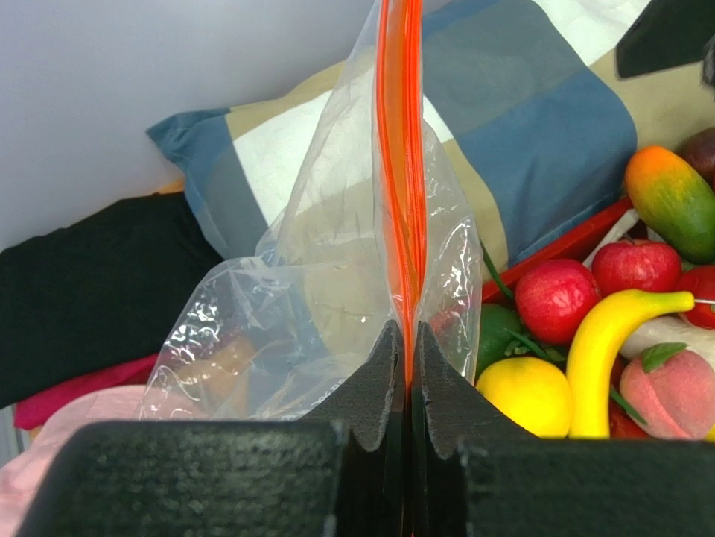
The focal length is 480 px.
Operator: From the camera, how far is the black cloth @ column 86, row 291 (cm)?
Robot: About 59.8 centimeters.
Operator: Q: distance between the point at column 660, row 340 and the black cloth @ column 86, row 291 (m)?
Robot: Close to 0.616 meters.
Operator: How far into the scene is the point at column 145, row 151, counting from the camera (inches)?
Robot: About 25.9 inches.
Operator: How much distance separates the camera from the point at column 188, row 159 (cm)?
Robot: Close to 61.7 centimeters.
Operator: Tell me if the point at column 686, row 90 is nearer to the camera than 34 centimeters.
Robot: no
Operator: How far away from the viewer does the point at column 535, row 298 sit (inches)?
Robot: That's 16.4 inches.
